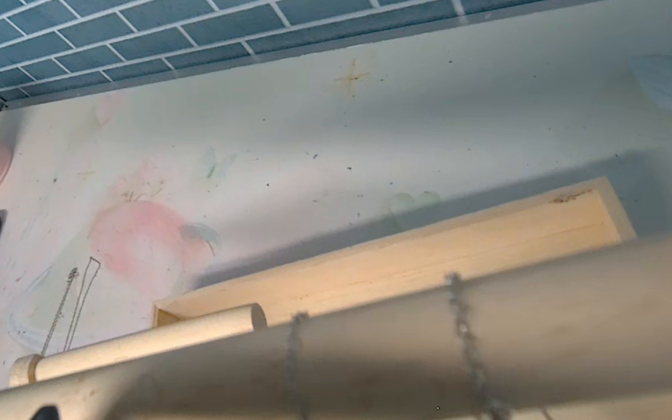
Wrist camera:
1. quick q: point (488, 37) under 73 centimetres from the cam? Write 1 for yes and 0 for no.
1
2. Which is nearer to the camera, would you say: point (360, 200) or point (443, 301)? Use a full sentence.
Of point (360, 200) and point (443, 301), the one in front from the camera's view is point (443, 301).
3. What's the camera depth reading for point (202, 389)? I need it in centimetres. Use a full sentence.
Point (202, 389) lies at roughly 9.8 centimetres from the camera.
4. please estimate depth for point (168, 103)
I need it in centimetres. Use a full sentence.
In camera coordinates, point (168, 103) has a depth of 55.4 centimetres.
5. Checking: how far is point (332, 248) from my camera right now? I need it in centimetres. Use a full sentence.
From the look of it, point (332, 248) is 39.9 centimetres from the camera.
